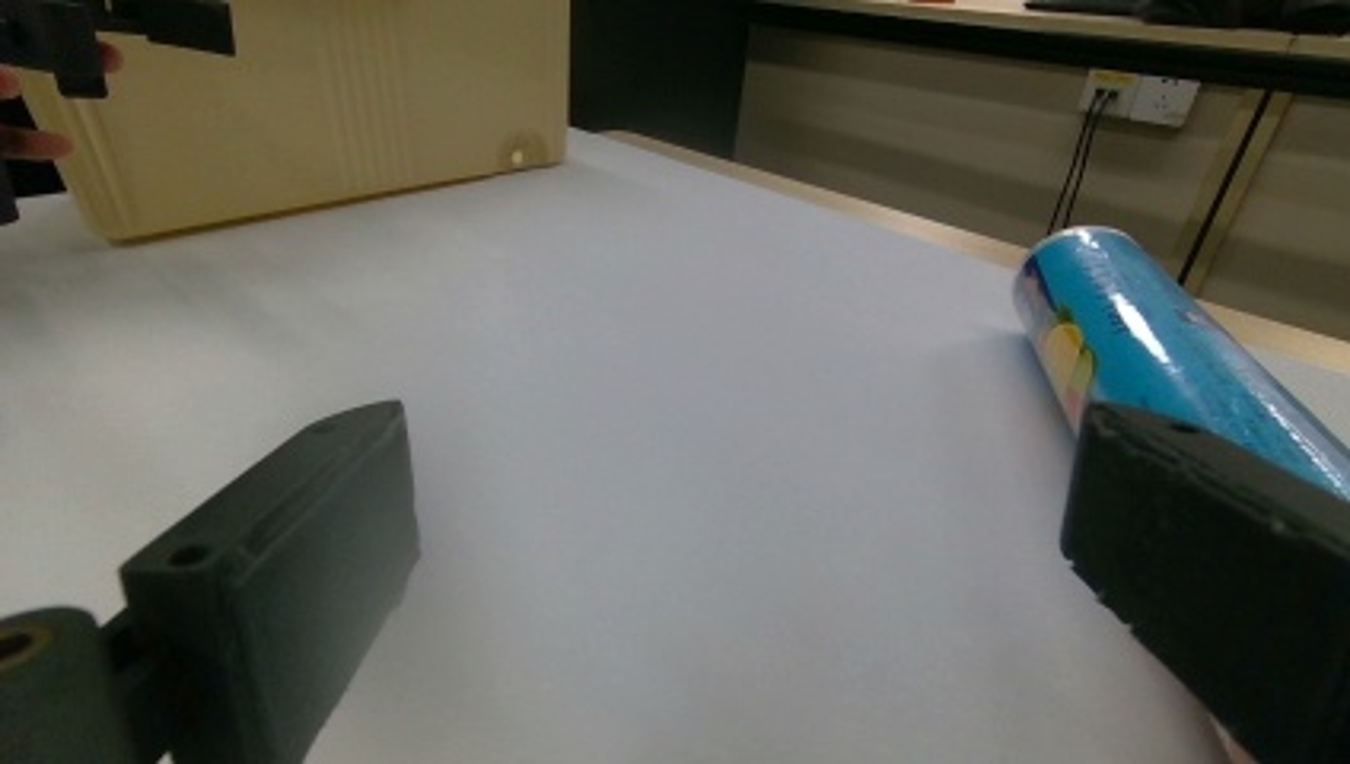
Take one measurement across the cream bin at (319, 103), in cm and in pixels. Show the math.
Actual size ~ 30.9 cm
Edge pixels: (75, 140), (567, 51)
Size in the image = sqrt((567 - 75)**2 + (140 - 51)**2) = 500 px
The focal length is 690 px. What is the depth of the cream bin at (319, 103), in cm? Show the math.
Distance = focal length * actual size / size in the image = 690 * 30.9 / 500 = 42.6 cm
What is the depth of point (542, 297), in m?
0.36
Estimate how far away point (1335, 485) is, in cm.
17.3
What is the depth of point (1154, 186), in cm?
128.9
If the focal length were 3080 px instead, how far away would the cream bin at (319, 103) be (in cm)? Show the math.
Distance = focal length * actual size / size in the image = 3080 * 30.9 / 500 = 190.3 cm
